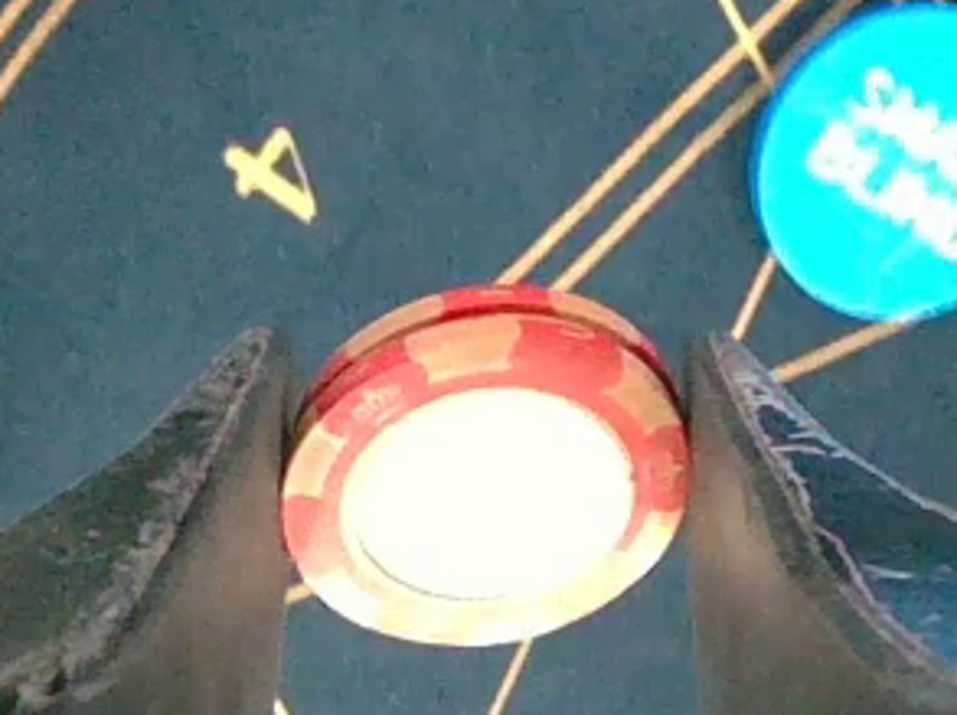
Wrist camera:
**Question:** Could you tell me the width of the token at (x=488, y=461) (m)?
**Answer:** Somewhere near 0.028 m.

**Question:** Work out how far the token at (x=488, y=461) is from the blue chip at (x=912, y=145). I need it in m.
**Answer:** Roughly 0.114 m.

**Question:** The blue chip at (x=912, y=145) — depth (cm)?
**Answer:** It's about 21.6 cm away.

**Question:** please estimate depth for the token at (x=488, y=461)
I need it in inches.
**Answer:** Roughly 5.0 in from the viewpoint.

